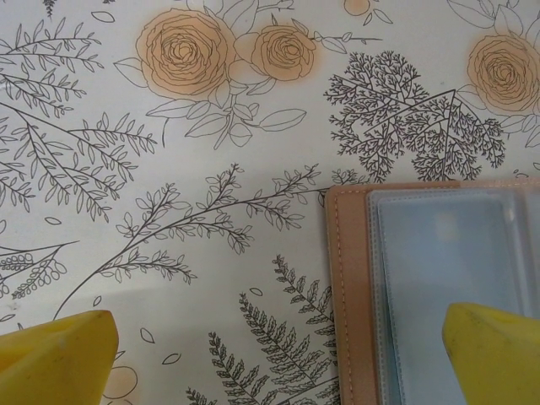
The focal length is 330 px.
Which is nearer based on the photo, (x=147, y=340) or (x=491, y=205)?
(x=147, y=340)

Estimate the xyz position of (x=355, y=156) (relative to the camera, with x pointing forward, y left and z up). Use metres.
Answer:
(0.139, -0.035, 0.020)

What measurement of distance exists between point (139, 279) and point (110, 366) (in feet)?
0.113

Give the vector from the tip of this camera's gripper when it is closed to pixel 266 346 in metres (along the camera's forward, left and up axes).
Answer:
(0.031, 0.004, -0.020)

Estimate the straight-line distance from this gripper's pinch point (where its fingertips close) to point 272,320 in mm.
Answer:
34

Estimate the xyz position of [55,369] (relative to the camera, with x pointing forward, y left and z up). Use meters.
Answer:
(0.071, 0.047, -0.036)

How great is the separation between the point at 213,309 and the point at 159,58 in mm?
103

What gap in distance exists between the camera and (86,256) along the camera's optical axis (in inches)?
4.75

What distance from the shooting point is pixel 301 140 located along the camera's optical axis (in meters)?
0.137

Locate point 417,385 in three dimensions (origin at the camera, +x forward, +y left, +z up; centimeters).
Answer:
(13.0, -5.8, -7.3)

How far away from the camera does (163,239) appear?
0.125 meters

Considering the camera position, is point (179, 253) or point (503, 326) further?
point (179, 253)

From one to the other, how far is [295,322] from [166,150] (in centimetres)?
8.4

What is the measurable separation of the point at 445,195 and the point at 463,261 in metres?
0.031

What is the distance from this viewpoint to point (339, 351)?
12.6 centimetres

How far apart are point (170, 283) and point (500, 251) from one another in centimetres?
14.0

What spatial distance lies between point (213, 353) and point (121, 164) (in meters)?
0.080

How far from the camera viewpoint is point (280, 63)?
140 mm

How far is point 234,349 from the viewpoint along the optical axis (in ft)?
0.404

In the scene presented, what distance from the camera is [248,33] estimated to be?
0.461 ft

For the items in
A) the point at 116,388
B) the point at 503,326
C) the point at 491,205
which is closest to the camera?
the point at 503,326

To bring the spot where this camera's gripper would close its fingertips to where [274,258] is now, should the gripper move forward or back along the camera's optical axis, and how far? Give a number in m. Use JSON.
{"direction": "forward", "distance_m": 0.036}

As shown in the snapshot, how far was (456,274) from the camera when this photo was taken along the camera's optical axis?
0.138 meters

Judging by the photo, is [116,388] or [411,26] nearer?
[116,388]

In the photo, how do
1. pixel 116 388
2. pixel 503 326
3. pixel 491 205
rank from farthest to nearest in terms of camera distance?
pixel 491 205, pixel 116 388, pixel 503 326

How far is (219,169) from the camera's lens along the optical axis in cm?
13.1

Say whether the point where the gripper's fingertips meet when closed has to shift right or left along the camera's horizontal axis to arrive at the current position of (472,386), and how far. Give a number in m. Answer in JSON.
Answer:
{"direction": "right", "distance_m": 0.049}
